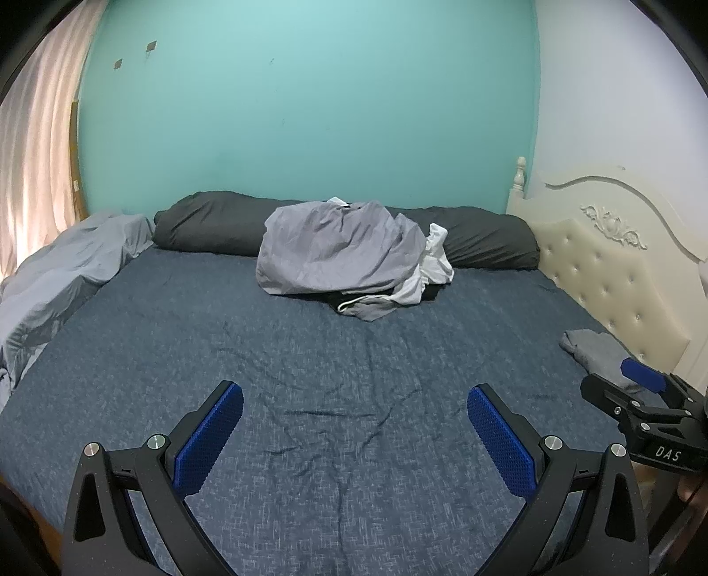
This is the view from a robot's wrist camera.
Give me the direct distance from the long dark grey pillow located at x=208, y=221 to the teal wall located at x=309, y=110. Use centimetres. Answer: about 70.3 centimetres
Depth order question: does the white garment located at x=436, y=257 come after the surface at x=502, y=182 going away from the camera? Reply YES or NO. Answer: NO
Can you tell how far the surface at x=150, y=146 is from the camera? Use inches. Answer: about 39.2 inches
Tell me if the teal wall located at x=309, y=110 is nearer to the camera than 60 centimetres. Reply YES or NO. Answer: NO
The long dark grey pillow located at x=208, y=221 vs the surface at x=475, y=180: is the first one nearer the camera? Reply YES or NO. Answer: YES
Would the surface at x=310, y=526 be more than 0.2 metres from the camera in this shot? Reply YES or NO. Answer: YES
